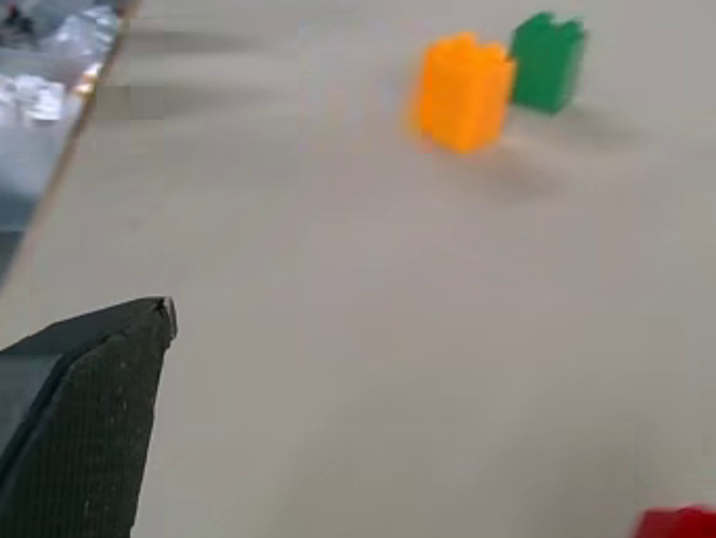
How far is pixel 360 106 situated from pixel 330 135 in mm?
40

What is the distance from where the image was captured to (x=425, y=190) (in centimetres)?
32.4

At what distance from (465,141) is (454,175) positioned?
23 millimetres

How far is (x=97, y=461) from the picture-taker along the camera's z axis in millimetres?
80

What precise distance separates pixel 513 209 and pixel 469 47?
0.08m

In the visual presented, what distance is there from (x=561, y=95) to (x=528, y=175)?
3.26 inches

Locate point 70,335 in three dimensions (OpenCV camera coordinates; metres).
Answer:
(-0.029, 0.007, 0.086)

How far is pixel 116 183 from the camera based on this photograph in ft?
0.99

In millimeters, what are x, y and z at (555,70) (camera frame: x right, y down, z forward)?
(98, -99, 403)

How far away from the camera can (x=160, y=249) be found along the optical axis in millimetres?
270

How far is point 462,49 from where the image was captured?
0.35m

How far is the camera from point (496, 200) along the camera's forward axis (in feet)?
1.06

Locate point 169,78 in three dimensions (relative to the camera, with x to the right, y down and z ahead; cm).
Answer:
(-8.6, -8.8, 38.6)

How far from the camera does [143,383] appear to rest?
94 millimetres

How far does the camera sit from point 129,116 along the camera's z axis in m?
0.34

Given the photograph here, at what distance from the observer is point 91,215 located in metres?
0.28
